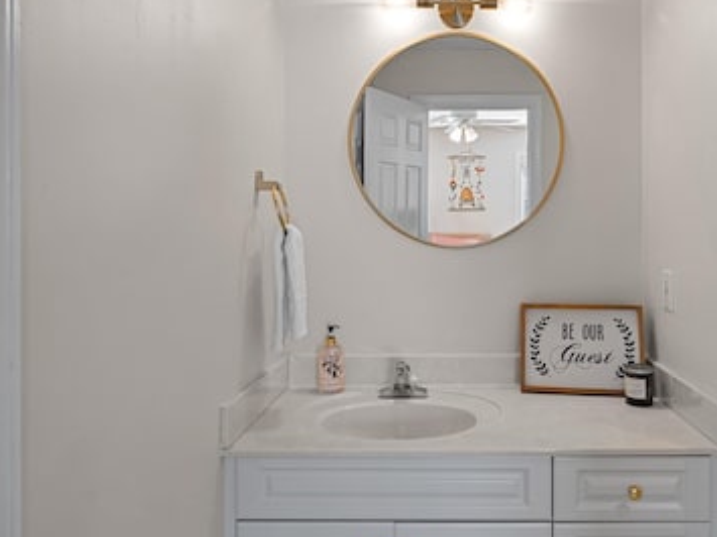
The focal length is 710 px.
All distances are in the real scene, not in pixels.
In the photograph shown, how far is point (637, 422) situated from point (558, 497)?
0.34m

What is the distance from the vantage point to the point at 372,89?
224 centimetres

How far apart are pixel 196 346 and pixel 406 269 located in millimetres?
903

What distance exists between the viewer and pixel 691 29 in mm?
1661

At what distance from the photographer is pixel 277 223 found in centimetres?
215

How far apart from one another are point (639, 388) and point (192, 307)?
1.22m

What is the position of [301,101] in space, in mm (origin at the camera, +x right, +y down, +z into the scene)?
(-172, -524, 2257)

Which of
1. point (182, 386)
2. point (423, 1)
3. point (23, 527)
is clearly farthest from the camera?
point (423, 1)

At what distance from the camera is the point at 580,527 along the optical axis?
1588 mm

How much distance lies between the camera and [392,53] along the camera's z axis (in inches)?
86.9

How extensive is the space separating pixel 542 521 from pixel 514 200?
99 centimetres

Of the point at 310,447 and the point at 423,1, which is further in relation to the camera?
the point at 423,1

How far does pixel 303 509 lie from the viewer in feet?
5.46

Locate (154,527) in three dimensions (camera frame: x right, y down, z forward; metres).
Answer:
(-0.35, 0.45, 1.30)

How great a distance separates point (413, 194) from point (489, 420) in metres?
0.76

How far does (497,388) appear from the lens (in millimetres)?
2197

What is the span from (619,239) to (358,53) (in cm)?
101

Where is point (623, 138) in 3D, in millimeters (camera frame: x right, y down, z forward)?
(831, -409, 2149)

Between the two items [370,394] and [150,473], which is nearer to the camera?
[150,473]

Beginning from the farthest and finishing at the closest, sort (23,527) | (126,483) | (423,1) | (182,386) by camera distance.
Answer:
1. (423,1)
2. (182,386)
3. (126,483)
4. (23,527)

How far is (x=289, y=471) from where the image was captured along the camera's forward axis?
1670mm

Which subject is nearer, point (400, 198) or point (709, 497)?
point (709, 497)

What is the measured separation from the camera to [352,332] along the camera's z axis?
2.26 metres
